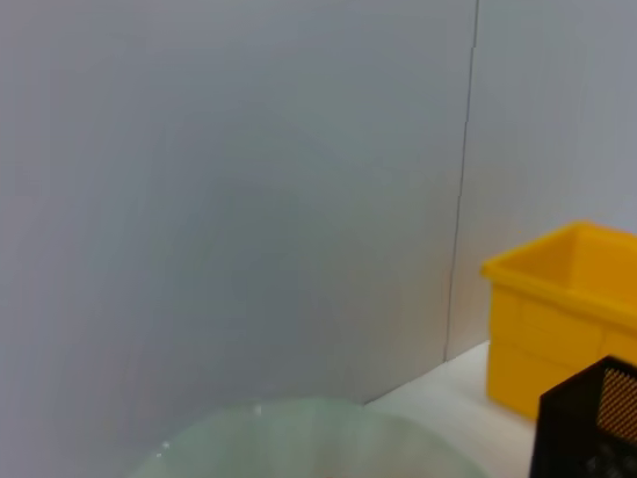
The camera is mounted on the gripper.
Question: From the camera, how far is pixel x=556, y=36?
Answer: 24.1 in

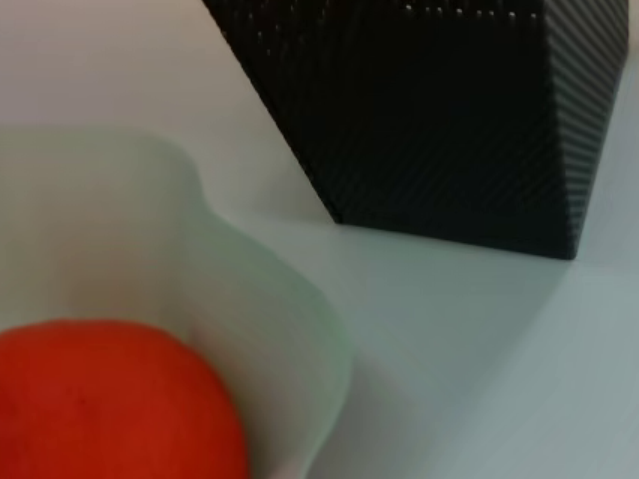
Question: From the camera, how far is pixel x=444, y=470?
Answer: 9.0 in

